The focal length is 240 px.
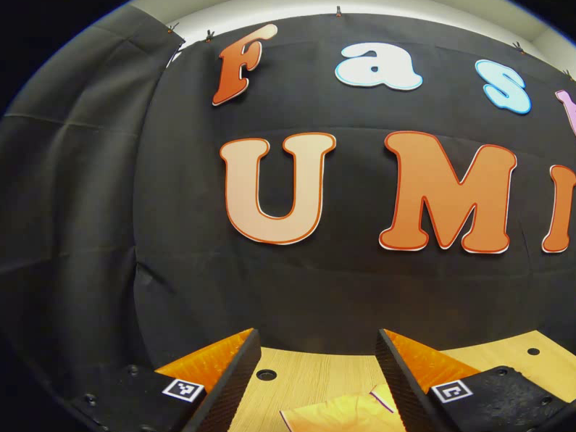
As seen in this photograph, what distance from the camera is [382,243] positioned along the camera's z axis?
499mm

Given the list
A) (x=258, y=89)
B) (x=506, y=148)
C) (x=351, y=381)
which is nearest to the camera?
(x=506, y=148)

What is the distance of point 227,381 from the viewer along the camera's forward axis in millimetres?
78

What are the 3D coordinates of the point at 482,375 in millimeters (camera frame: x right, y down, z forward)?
(78, 74, 46)

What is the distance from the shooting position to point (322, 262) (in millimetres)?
560

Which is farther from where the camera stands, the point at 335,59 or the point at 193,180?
the point at 193,180

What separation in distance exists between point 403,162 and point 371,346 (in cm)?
57.6

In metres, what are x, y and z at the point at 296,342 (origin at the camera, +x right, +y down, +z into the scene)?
(0.015, 0.433, 0.606)

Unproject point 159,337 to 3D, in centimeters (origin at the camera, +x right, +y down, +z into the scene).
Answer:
(-44.0, 42.7, 57.1)

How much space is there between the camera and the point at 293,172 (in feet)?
1.881

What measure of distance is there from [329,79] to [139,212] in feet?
2.216

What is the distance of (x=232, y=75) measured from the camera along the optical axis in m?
0.624

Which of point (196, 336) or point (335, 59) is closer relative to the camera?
point (335, 59)

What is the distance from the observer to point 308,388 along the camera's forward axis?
1.379 feet

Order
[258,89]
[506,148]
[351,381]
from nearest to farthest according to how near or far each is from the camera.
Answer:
[506,148], [351,381], [258,89]

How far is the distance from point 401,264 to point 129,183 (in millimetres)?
792

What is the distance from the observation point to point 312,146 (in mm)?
546

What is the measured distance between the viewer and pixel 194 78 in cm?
64.8

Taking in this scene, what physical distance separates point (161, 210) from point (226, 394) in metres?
0.658

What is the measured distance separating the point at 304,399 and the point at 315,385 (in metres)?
0.062

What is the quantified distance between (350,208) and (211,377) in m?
0.494

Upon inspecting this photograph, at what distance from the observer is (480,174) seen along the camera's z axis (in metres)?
0.363

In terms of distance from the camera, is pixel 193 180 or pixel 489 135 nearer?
pixel 489 135
